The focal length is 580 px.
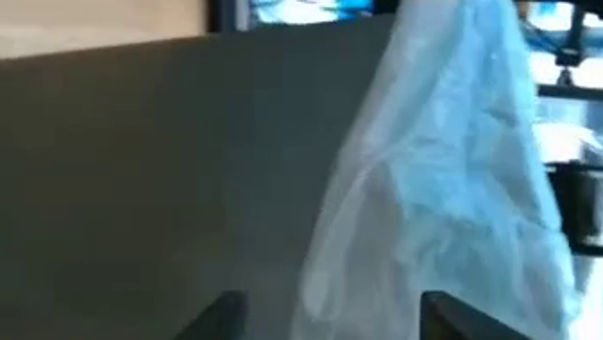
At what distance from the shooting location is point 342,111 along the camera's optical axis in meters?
0.17

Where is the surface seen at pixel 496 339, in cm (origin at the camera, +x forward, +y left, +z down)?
(8.1, -2.8, 2.4)

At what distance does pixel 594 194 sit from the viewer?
1.903ft

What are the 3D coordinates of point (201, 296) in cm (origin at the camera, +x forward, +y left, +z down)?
(16.4, 2.9, 3.6)

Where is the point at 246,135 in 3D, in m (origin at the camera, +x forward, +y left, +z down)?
(0.180, 0.017, -0.010)

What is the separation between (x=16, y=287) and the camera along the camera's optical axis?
184 millimetres

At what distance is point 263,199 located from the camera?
0.552ft

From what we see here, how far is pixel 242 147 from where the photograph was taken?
17.8 centimetres

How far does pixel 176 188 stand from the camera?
17.9 cm

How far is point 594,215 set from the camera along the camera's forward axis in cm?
57.7

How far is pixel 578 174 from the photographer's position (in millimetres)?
590

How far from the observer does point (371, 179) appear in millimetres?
143
